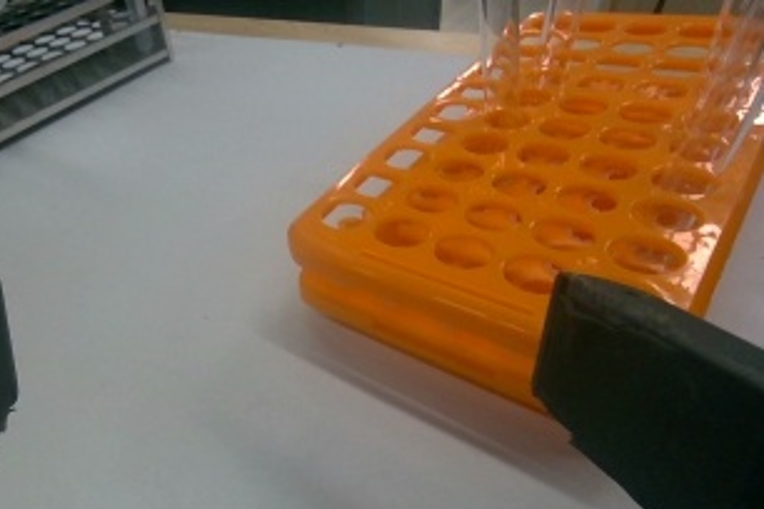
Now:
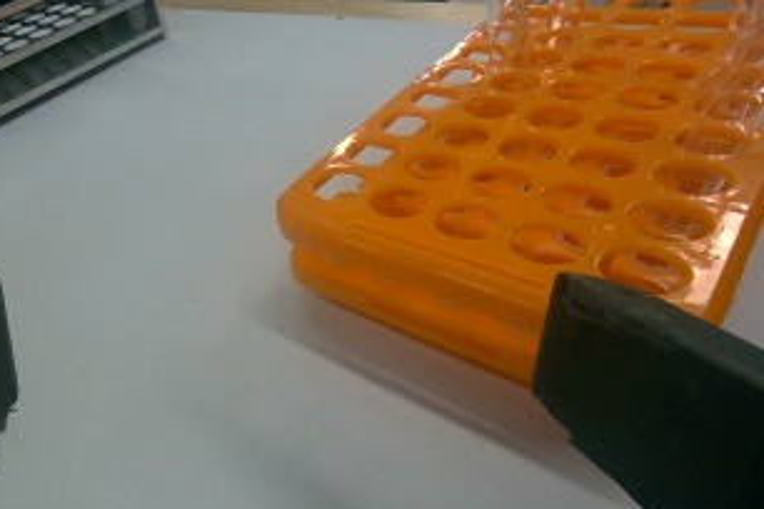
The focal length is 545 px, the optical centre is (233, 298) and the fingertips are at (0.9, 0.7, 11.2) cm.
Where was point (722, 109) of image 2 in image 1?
[694, 151]
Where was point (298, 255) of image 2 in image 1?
[306, 278]
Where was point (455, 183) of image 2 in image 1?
[453, 215]
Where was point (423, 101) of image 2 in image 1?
[421, 134]
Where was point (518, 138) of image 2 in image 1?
[510, 173]
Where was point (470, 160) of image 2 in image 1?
[466, 194]
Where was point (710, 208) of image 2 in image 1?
[682, 244]
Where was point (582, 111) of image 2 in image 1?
[569, 149]
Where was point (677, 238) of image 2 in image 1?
[654, 269]
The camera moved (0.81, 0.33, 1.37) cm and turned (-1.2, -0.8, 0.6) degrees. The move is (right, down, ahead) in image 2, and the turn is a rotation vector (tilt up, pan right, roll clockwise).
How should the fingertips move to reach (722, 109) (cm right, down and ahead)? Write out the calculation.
Match in image 1: (694, 151)
Lens distortion: small
Corrected for the turn = (694, 151) rotated by (1.2, 0.8, -0.6) degrees = (708, 132)
Parallax in y = 132 - 109 = 23 px
Pixels from centre = 132 - 298 = -166 px
Depth = (focal length * move down - pixels from centre * move ahead) / parallax = (545 * 0.33 - (-166) * 1.37) / 23 = (179.85 - (-227.42)) / 23 = 407.27 / 23 = 17.7 cm
Right of the camera = (x - centre x) * depth / focal length = (722 - 233) * 17.7 / 545 = 15.9 cm
Down from the camera = (y - centre y) * depth / focal length = (109 - 298) * 17.7 / 545 = -6.1 cm
From the fingertips = (right, down, depth) - fingertips = (15.9, -6.1, 17.7) - (0.9, 0.7, 11.2) = (15.0, -6.8, 6.5) cm
Would the fingertips close on that exact spot? no
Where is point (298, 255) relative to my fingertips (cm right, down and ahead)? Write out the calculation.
Match in image 1: (306, 278)
Lens distortion: small
Corrected for the turn = (306, 278) rotated by (1.2, 0.8, -0.6) degrees = (314, 266)
Parallax in x = 314 - 298 = 16 px
Pixels from centre = 314 - 233 = 81 px
Depth = (focal length * move right - pixels from centre * move ahead) / parallax = (545 * 0.81 - 81 * 1.37) / 16 = (441.45 - 110.97) / 16 = 330.48 / 16 = 20.7 cm
Right of the camera = (x - centre x) * depth / focal length = (298 - 233) * 20.7 / 545 = 2.5 cm
Down from the camera = (y - centre y) * depth / focal length = (255 - 298) * 20.7 / 545 = -1.6 cm
From the fingertips = (right, down, depth) - fingertips = (2.5, -1.6, 20.7) - (0.9, 0.7, 11.2) = (1.6, -2.3, 9.5) cm
Would the fingertips close on that exact spot? no
